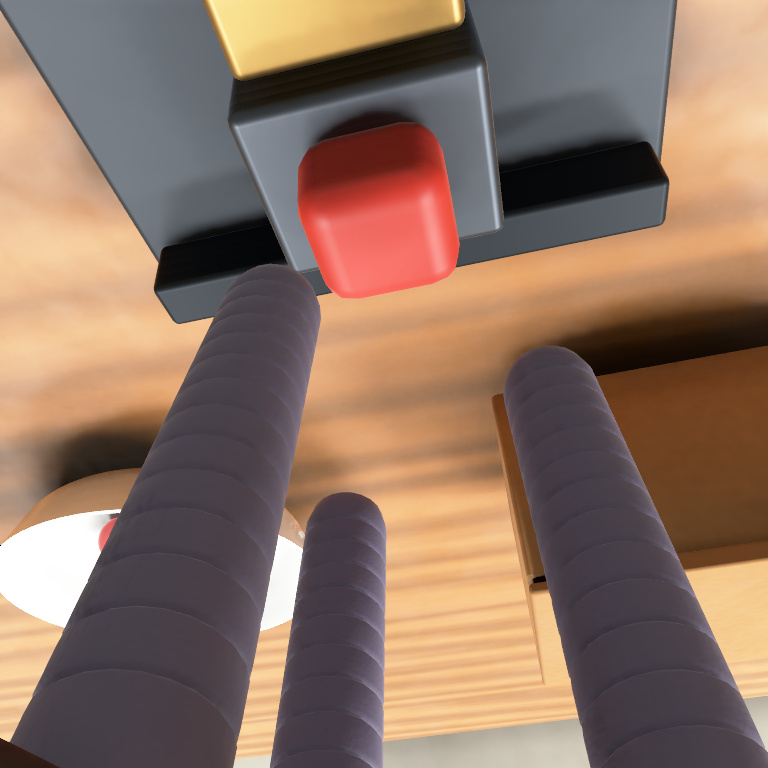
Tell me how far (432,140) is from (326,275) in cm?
3.8

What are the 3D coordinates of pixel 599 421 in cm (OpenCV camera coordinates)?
(3.3, 0.6, 10.8)

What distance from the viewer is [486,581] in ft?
1.815

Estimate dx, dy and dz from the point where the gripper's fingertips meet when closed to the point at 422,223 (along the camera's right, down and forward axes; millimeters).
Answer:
(7, -37, 12)

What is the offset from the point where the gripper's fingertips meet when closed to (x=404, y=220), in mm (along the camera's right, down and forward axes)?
(3, -37, 10)

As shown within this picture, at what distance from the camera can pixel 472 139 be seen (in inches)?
6.56

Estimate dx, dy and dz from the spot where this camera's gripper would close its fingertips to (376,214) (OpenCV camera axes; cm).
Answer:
(-0.3, -3.8, 0.9)

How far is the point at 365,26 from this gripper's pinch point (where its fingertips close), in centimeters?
8.2

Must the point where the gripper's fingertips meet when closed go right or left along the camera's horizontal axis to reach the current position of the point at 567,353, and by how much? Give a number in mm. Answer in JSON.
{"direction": "right", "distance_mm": 31}

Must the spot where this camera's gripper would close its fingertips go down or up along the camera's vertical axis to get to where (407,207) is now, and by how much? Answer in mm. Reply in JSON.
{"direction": "up", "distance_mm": 39}

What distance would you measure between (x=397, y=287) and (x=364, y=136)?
34 mm

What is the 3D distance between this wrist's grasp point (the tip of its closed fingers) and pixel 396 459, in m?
0.270

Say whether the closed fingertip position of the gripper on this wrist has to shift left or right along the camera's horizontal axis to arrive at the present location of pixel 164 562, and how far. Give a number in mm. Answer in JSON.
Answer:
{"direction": "left", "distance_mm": 20}

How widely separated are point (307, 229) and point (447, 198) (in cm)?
3.1

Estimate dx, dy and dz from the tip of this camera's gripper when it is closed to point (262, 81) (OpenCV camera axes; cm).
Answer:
(-3.0, -7.3, 2.5)

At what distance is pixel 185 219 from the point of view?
0.752 feet

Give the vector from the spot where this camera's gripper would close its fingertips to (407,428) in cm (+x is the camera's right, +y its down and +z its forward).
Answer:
(1.2, 2.2, 24.4)

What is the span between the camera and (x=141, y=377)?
338 millimetres

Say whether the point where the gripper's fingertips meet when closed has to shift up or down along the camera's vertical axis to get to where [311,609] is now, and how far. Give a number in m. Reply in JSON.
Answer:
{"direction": "down", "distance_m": 0.037}

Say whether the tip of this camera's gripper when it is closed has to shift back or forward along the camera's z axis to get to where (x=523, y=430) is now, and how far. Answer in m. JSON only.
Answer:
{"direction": "back", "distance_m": 0.026}
